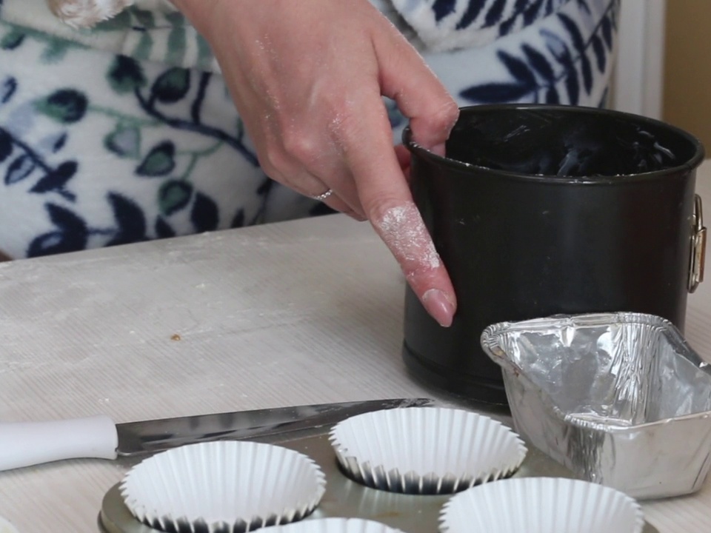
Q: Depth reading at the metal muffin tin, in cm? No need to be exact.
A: 62 cm
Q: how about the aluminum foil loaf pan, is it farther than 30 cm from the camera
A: Yep
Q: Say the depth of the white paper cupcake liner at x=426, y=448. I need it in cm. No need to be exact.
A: 64 cm
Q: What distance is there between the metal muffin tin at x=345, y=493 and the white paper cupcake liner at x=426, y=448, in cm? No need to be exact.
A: 4 cm
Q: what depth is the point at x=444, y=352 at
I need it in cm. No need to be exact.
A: 72 cm
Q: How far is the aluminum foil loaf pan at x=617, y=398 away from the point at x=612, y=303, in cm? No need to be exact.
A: 4 cm
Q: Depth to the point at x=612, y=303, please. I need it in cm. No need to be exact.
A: 69 cm
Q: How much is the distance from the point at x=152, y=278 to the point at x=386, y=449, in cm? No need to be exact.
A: 27 cm
